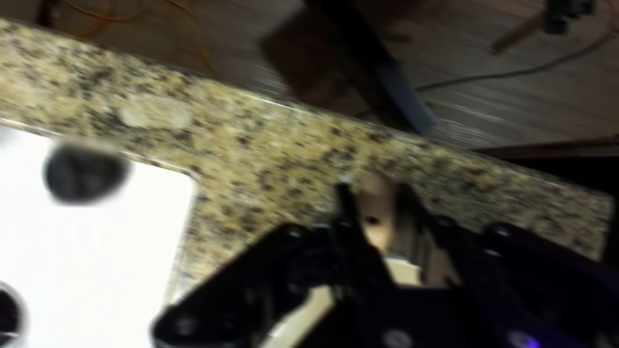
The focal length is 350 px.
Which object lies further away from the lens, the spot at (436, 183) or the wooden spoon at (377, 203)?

The spot at (436, 183).

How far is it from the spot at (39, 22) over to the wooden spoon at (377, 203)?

133.4 centimetres.

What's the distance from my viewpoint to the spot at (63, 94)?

31.8 centimetres.

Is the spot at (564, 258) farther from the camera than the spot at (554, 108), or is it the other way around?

The spot at (554, 108).

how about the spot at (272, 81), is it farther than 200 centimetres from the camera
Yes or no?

No.

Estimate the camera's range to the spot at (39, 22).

107.2 centimetres.

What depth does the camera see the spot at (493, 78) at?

122.8 centimetres.

